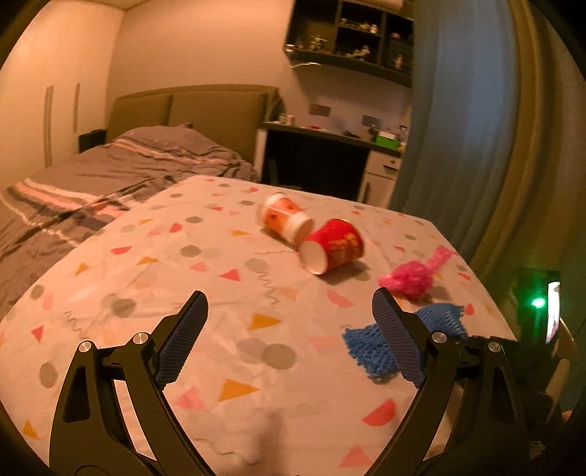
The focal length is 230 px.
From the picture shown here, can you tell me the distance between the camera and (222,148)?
1490mm

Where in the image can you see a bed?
(92, 183)

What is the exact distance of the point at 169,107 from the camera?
153.1 cm

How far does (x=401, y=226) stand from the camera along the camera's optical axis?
0.535m

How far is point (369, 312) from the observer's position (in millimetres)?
259

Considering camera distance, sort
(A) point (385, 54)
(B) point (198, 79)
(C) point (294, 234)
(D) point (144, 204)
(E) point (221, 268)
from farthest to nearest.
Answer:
(B) point (198, 79) → (A) point (385, 54) → (D) point (144, 204) → (C) point (294, 234) → (E) point (221, 268)

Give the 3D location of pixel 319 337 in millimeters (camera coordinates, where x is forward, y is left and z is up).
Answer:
(217, -31, -110)

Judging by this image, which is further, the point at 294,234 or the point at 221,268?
the point at 294,234

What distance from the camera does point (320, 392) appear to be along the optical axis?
0.160 meters

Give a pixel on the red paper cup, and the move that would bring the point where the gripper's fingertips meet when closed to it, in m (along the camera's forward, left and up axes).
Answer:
(333, 245), offset (0.168, -0.059, 0.018)

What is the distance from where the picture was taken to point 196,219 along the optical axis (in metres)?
0.400

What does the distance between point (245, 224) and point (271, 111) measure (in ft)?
4.766

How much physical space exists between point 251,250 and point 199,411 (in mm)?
245

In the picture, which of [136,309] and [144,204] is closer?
[136,309]

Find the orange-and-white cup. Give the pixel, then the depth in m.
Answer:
(286, 220), 0.354 m

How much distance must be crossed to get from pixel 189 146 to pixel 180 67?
1.031 metres

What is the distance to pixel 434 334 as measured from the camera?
68 mm

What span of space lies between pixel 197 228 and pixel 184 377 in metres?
0.271

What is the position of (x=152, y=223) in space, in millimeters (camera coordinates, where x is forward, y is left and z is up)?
(360, 256, 18)

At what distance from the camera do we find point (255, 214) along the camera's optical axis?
459 millimetres
